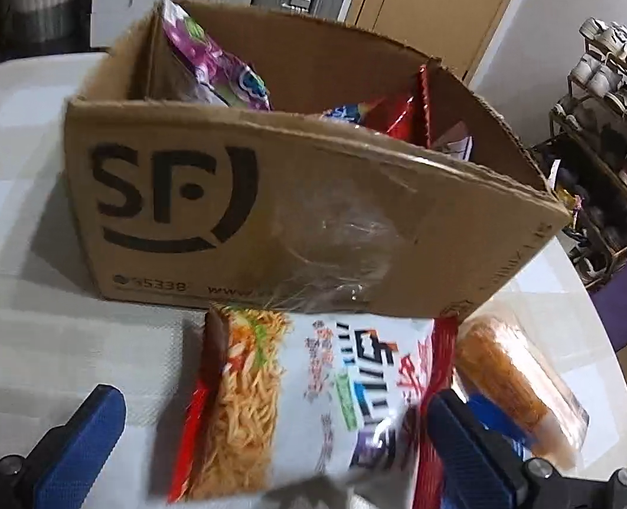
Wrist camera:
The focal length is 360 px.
1. Find the depth of the spot at (178,350). (Unit: inches) Answer in JSON.
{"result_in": 6.9}
2. What's the front-to-back distance from the spot at (328,4) to the spot at (449,44), relative to the camera? (Unit: inches) Answer in JSON.
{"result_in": 27.9}
3. Which one is closer up, the spot at (404,92) or the spot at (209,478)? Answer in JSON.
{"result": "spot at (209,478)"}
4. How far is it from the spot at (240,215) over to the spot at (178,350)? (Unit: inches) Answer in JSON.
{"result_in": 3.4}
